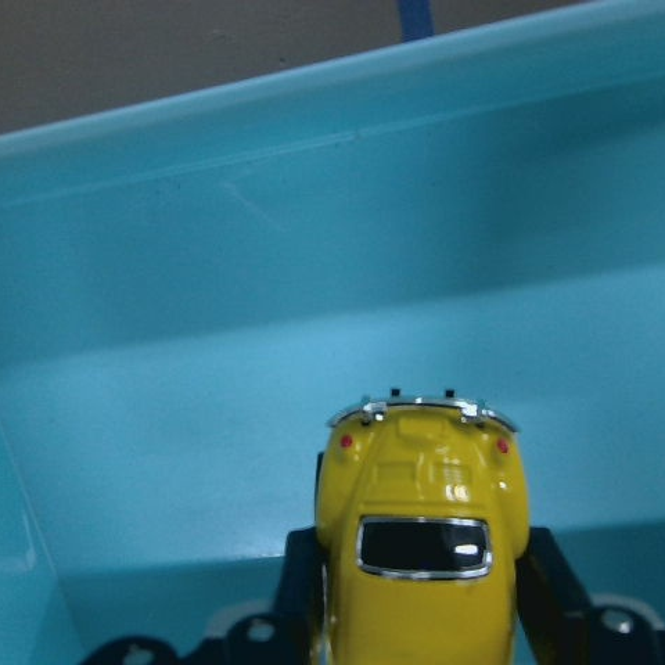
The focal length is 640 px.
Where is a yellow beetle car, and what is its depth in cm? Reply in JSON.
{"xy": [421, 498], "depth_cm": 13.6}
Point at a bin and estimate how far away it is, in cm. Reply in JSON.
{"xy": [545, 214], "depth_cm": 21.1}
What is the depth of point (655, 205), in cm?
20.6
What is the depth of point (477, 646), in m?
0.127
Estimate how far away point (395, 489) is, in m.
0.137
